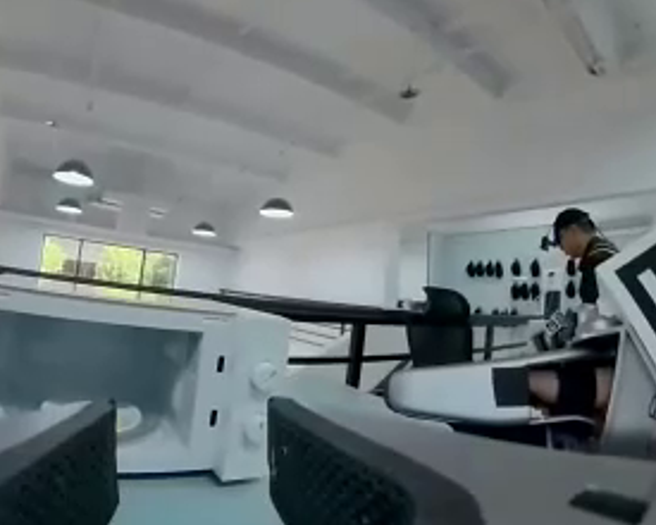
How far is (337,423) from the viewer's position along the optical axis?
88 mm

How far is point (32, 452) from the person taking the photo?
0.05m

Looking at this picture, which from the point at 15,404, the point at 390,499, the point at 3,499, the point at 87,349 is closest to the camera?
the point at 3,499

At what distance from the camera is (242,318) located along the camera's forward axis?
0.50m

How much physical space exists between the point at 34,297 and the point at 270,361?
1.087 feet

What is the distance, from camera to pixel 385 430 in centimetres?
8.4

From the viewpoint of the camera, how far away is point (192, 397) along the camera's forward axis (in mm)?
484

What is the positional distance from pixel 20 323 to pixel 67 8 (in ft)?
12.22

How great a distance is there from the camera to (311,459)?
0.09m

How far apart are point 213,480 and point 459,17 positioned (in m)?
4.36

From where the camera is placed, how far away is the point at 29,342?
516mm

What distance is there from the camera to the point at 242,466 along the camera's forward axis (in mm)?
487

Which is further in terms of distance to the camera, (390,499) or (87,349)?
(87,349)

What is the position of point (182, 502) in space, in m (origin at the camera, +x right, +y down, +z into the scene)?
(-0.166, 0.321, 0.405)

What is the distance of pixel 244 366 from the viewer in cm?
49.2

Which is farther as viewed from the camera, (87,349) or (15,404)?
(87,349)

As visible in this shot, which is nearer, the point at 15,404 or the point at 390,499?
the point at 390,499

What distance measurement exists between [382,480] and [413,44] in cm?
451.4

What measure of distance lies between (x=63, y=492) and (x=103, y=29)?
427.9 cm

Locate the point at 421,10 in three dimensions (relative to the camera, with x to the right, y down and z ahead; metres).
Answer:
(1.097, -2.480, 3.313)

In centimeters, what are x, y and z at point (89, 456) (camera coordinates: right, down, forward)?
(-5.4, 5.0, 6.9)

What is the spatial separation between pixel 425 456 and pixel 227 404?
0.47m

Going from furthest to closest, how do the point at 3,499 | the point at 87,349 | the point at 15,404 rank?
the point at 87,349, the point at 15,404, the point at 3,499
